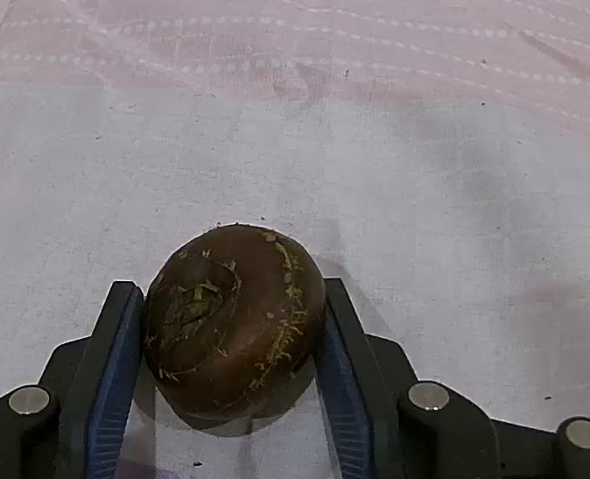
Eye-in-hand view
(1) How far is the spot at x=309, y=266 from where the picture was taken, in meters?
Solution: Somewhere near 0.108 m.
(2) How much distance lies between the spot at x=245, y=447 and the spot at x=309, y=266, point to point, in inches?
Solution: 1.7 in or so.
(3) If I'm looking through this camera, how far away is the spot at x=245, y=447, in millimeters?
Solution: Around 113 mm.
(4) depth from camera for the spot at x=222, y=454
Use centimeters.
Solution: Around 11.3 cm.
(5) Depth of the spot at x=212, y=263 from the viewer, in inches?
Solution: 4.2 in.
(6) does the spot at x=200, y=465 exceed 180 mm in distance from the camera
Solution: No.
